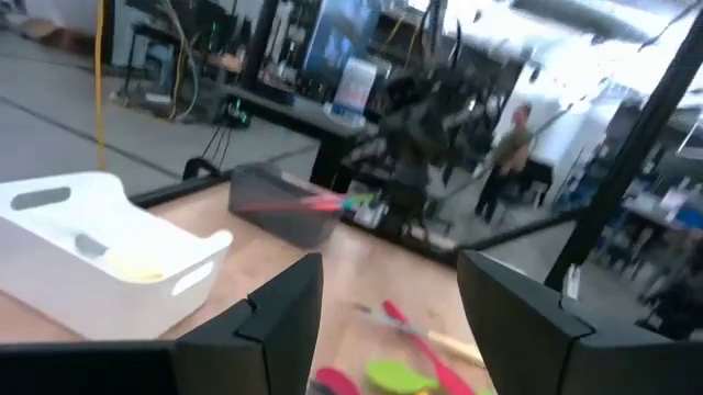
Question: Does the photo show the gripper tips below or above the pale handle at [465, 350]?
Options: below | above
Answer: above

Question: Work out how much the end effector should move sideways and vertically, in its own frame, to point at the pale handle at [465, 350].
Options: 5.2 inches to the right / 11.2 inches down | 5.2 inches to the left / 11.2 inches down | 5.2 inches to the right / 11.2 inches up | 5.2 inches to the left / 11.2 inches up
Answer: 5.2 inches to the right / 11.2 inches down

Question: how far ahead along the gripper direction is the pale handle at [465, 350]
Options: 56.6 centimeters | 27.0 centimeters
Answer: 27.0 centimeters

